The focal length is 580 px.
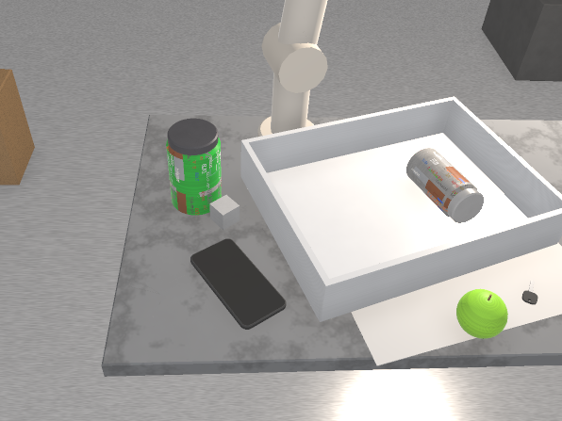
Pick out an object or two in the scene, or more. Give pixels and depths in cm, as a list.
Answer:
- cube [224, 212]: 83.8 cm
- phone [238, 283]: 77.6 cm
- jar [193, 165]: 79.7 cm

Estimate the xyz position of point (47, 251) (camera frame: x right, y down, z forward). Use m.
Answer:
(-0.664, 0.117, 1.651)

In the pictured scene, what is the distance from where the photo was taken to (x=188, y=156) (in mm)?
791

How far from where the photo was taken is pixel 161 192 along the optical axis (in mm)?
905

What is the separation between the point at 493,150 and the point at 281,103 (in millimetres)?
356

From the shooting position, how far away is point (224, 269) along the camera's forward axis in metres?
0.79

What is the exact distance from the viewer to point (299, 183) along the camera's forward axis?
93.3cm

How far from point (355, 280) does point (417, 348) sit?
0.12 metres

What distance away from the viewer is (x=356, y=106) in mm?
2262

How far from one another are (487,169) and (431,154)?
0.426 feet

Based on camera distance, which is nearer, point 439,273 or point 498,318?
point 498,318

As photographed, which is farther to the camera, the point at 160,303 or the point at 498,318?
the point at 160,303

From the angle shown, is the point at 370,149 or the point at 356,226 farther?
the point at 370,149

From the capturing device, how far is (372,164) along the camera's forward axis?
977mm

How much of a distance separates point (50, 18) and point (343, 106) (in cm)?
144.6

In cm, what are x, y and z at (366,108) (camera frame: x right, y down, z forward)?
(33.7, -40.2, 225.6)

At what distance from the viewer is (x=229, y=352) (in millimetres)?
712

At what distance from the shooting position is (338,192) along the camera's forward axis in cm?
92.2
